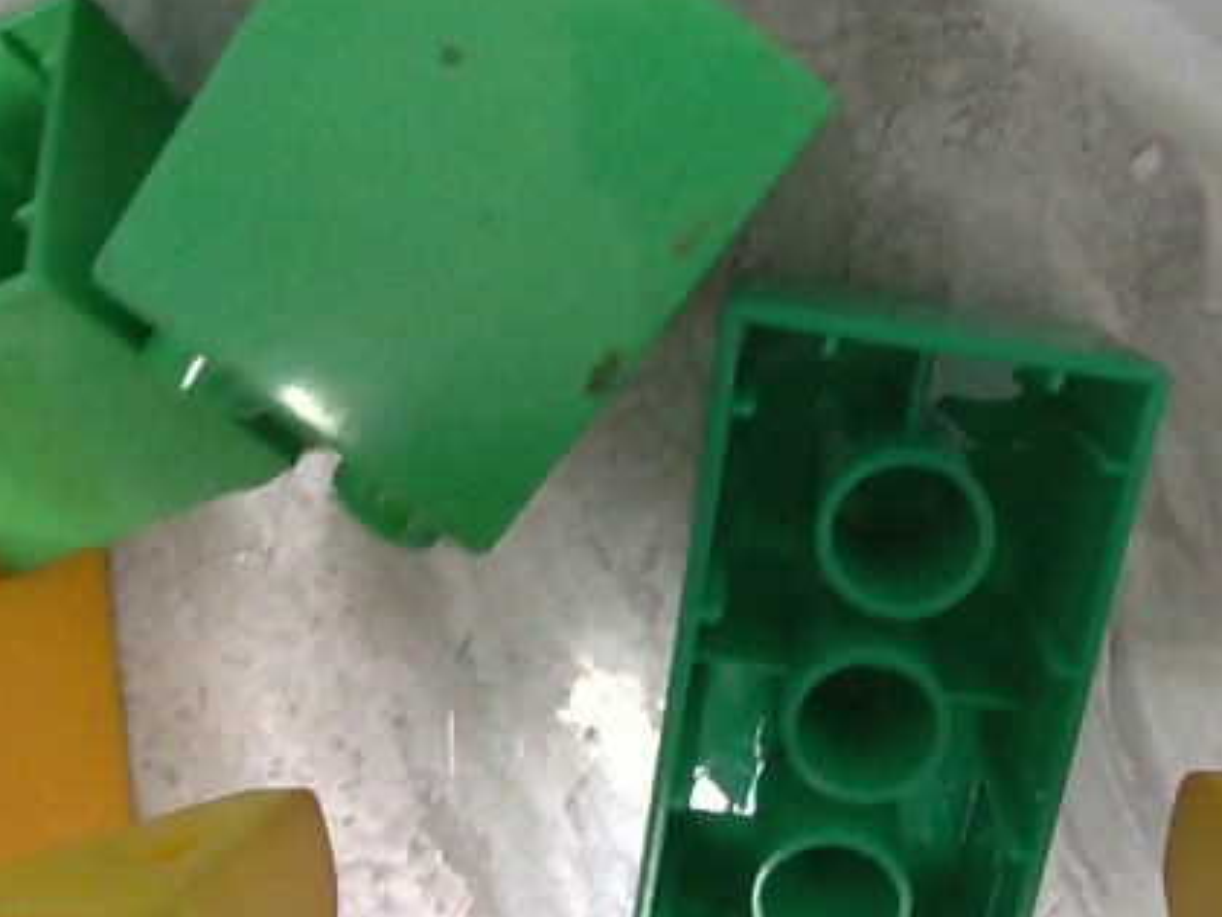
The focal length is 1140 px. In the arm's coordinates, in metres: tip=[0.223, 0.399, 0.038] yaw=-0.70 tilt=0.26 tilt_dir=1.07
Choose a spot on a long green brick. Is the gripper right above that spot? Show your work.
Long green brick: at (865, 714)
Where the gripper would land: (750, 839)
Error right in the image: about 0.009 m
Error up in the image: about 0.009 m
Image right, in the arm's axes = (cos(yaw), sin(yaw)) = (cos(-0.70), sin(-0.70)) = (0.765, -0.644)
Image up, in the arm's axes = (-sin(yaw), cos(yaw)) = (0.644, 0.765)
Move = error right * image right + error up * image up = 0.009 * (0.765, -0.644) + 0.009 * (0.644, 0.765) = (0.013, 0.001) m
Target = tip + move = (0.223, 0.399) + (0.013, 0.001) = (0.236, 0.400) m
Length of the move = sqrt(0.013^2 + 0.001^2) = 0.013 m
Lined up (within 0.02 m)? 0.013 < 0.02, so yes
